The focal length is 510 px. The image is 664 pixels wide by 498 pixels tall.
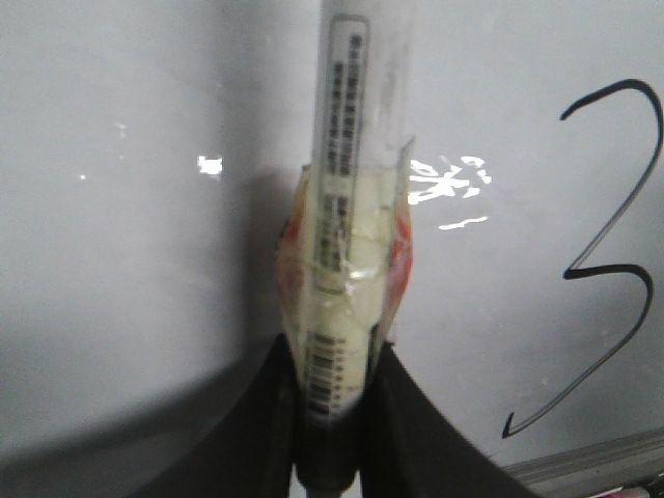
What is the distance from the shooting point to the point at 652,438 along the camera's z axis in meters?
0.217

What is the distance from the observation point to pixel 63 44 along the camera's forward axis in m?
0.094

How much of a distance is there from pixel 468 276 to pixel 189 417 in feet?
0.281

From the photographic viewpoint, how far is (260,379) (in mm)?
91

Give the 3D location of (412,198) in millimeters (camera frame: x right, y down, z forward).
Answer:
(21, -8, 135)

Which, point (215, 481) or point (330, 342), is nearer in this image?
point (215, 481)

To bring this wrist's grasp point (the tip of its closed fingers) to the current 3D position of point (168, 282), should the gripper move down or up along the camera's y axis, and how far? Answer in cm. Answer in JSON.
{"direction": "up", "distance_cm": 2.1}

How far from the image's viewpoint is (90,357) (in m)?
0.112

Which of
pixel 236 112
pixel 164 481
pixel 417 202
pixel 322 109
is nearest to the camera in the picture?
pixel 164 481

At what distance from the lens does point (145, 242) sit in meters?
0.109

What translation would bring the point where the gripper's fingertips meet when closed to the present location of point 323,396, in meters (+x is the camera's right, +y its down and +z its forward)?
(-0.001, -0.003, -0.026)

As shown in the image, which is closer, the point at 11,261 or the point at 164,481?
the point at 164,481

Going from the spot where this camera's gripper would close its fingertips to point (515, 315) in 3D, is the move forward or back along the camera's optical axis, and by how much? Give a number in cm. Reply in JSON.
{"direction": "forward", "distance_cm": 4.8}

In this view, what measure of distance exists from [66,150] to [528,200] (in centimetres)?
12.2

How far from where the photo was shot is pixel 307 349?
89mm

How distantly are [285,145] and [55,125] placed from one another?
0.046m

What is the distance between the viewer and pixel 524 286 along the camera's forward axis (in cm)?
16.3

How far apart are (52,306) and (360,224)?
68mm

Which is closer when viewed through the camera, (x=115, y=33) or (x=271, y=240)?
(x=115, y=33)

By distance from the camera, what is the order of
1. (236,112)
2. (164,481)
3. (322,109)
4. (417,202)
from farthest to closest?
(417,202) → (236,112) → (322,109) → (164,481)

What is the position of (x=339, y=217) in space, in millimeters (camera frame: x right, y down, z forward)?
(1, -2, 84)

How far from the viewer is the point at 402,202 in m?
0.095

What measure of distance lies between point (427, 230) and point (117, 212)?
0.257ft

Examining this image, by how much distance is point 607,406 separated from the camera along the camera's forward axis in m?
0.201

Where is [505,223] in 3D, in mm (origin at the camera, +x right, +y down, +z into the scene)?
(51, -1, 152)

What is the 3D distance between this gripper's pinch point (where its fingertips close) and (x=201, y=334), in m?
0.032

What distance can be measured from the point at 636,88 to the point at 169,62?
0.139 meters
